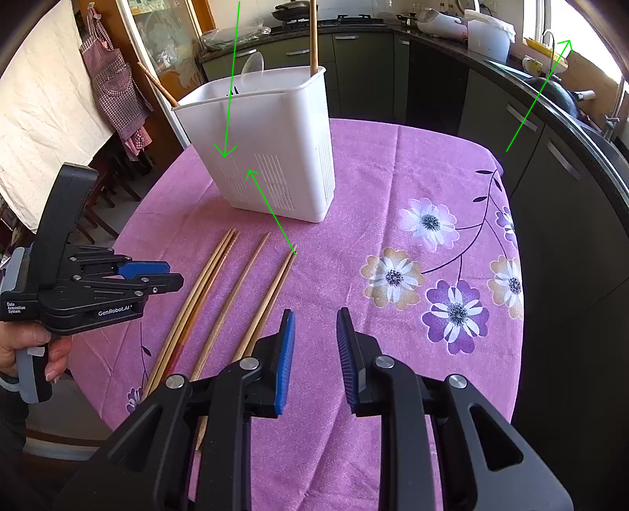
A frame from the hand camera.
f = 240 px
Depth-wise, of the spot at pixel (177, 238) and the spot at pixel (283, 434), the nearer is the spot at pixel (283, 434).
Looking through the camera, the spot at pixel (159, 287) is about 7.2 inches away.
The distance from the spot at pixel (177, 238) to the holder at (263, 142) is 7.7 inches.
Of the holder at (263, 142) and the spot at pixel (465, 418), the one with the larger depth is the holder at (263, 142).
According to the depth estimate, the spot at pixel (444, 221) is 9.7 inches from the camera.
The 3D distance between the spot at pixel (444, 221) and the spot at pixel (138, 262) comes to 13.0 inches.
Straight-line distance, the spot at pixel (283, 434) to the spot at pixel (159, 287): 6.5 inches.
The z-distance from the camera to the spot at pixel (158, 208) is 13.4 inches.
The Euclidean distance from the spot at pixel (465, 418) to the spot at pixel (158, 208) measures 17.3 inches.
